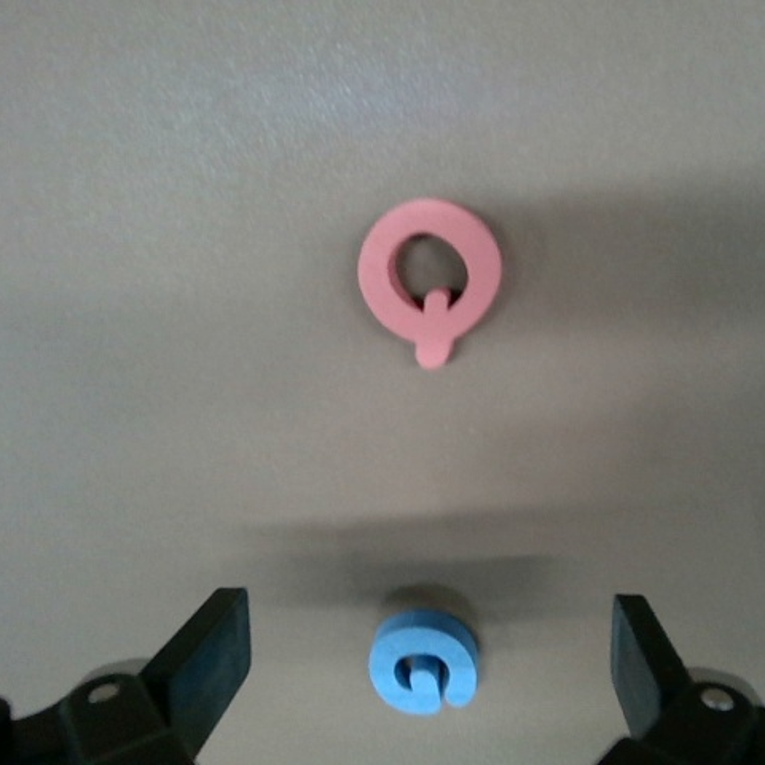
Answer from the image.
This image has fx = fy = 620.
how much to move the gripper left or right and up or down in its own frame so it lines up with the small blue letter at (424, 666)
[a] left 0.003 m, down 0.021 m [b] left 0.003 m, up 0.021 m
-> [a]
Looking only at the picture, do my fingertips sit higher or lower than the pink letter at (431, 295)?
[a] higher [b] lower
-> [b]
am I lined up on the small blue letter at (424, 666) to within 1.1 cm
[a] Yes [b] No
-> [b]
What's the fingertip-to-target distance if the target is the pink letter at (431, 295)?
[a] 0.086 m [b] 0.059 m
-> [a]
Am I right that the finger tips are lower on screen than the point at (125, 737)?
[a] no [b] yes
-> [a]
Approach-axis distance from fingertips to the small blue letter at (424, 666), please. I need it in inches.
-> 0.6 in
